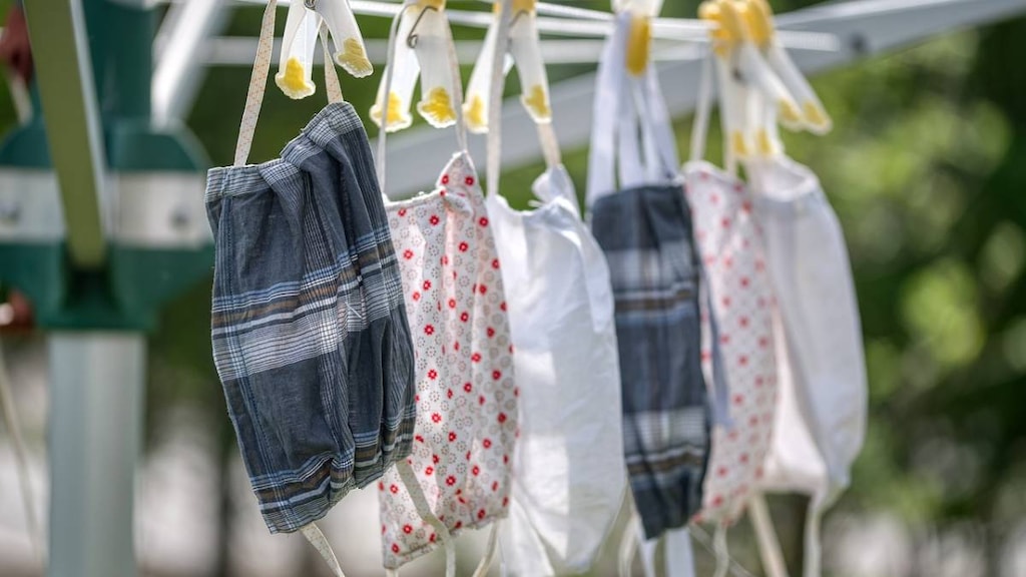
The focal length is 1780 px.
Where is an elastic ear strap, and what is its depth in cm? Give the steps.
Position in the image: (387, 98)
Edges: (383, 193), (403, 6)
Span in pixels = √((403 − 383)² + (193 − 6)²) = 188 px
Real span ≈ 8.3 cm
Distance = focal length × real span / span in pixels = 1780 × 8.3 / 188 = 78.6 cm
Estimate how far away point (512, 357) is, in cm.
81.3
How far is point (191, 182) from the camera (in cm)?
111.0
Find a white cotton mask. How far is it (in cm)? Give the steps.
Position in the image: (560, 385)
Edges: (551, 169), (566, 573)
Span in pixels = √((566 − 551)² + (573 − 169)²) = 404 px
Real span ≈ 18.9 cm
Distance = focal length × real span / span in pixels = 1780 × 18.9 / 404 = 83.3 cm
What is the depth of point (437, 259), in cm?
79.4
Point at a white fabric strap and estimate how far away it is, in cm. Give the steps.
Position in the image: (607, 114)
Edges: (593, 204), (620, 15)
Span in pixels = √((620 − 593)² + (204 − 15)²) = 191 px
Real span ≈ 9.9 cm
Distance = focal length × real span / span in pixels = 1780 × 9.9 / 191 = 92.3 cm
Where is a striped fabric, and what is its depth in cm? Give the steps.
Position in the image: (311, 322)
Edges: (308, 124), (317, 519)
Span in pixels = √((317 − 308)² + (519 − 124)²) = 395 px
Real span ≈ 15.6 cm
Distance = focal length × real span / span in pixels = 1780 × 15.6 / 395 = 70.3 cm
